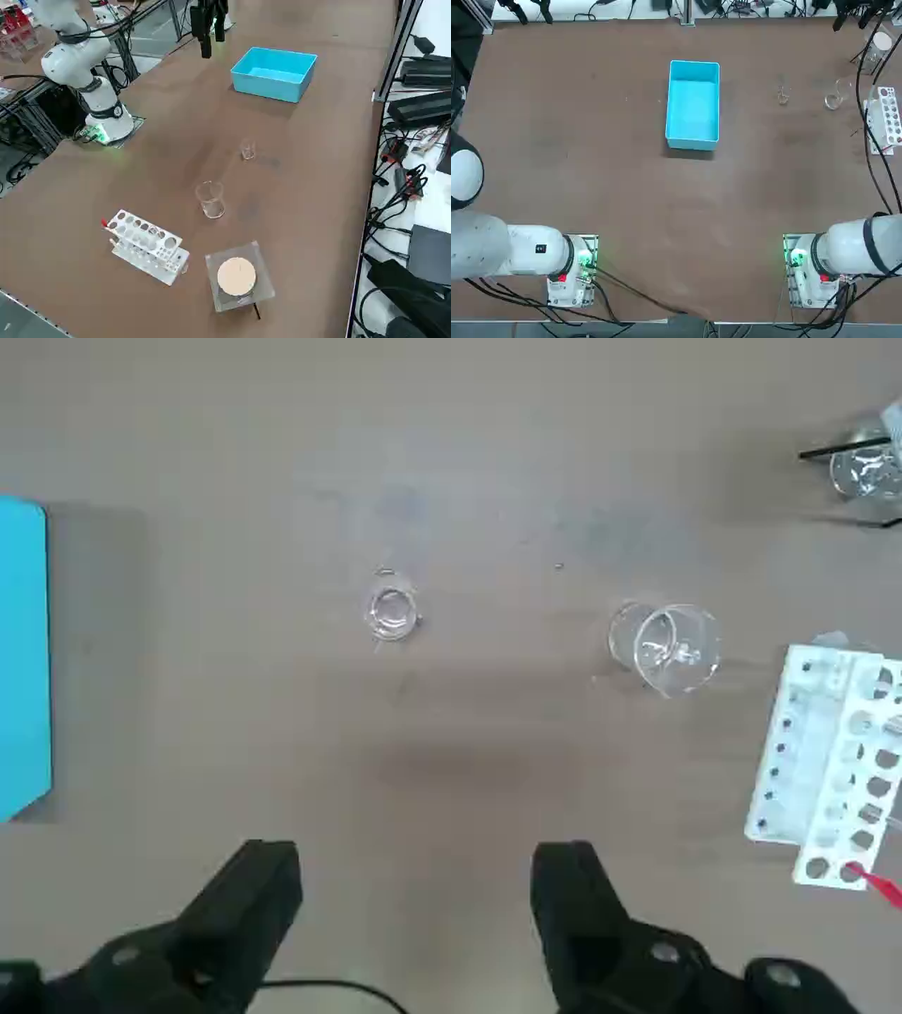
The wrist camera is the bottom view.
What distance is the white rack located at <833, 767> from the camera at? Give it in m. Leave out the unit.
0.490
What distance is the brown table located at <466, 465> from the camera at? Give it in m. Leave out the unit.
0.529
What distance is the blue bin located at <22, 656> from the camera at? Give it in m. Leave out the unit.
0.522
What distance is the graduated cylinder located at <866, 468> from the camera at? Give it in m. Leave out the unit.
0.521
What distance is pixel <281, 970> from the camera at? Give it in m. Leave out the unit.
0.636
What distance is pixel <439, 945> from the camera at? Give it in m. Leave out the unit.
0.630
